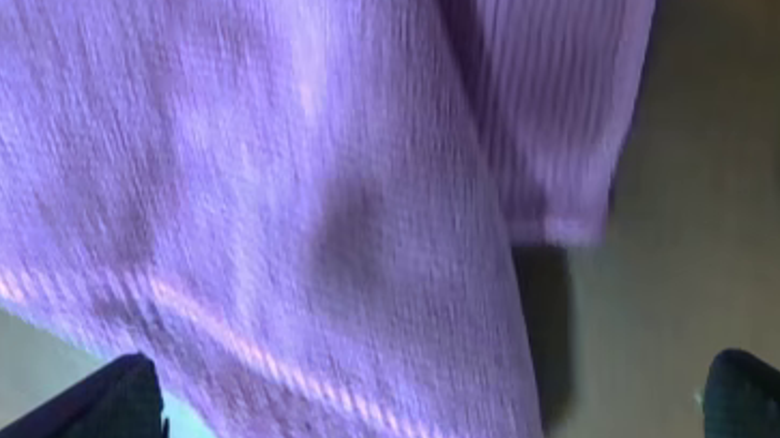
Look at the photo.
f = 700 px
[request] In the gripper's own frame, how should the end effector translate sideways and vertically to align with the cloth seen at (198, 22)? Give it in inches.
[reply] 1.7 inches left; 1.5 inches up.
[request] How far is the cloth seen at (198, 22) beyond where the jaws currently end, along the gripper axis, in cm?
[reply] Approximately 5.6 centimeters.
